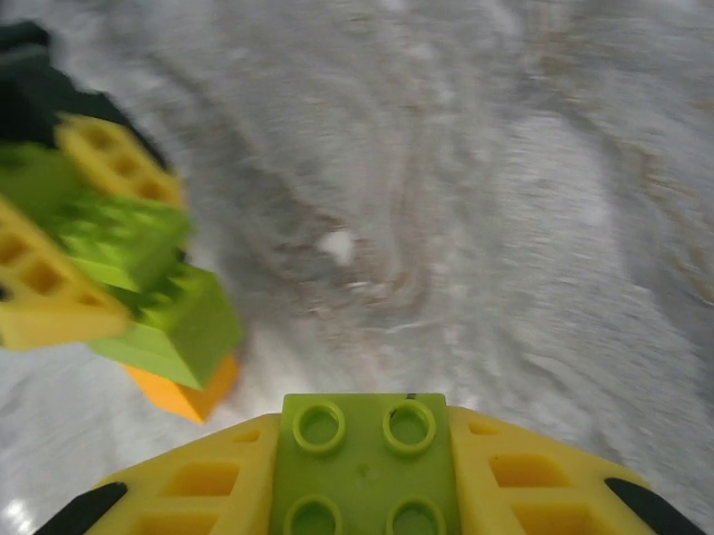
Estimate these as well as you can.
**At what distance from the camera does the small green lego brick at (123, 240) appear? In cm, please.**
I'd say 13.9 cm.

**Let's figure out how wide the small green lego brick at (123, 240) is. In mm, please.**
About 44 mm.

